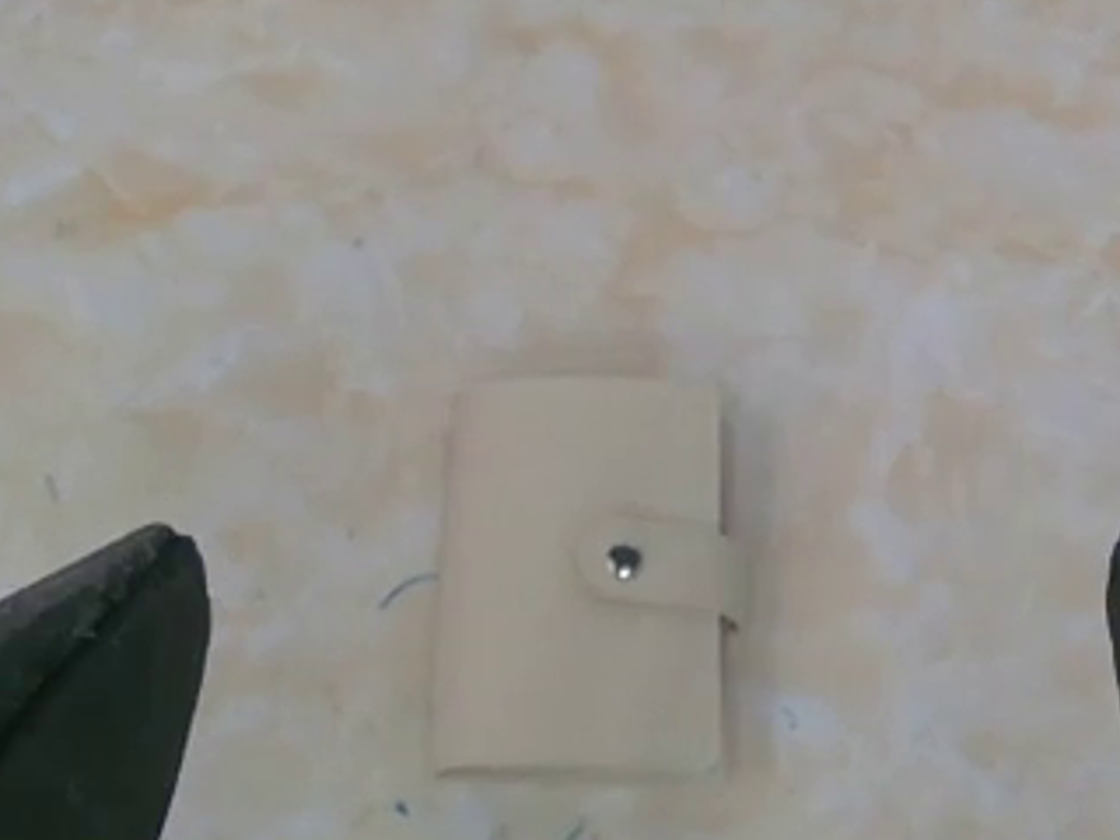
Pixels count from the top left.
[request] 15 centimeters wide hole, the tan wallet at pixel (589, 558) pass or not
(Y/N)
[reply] Y
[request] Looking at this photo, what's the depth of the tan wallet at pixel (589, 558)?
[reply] Its depth is about 39.1 centimeters.
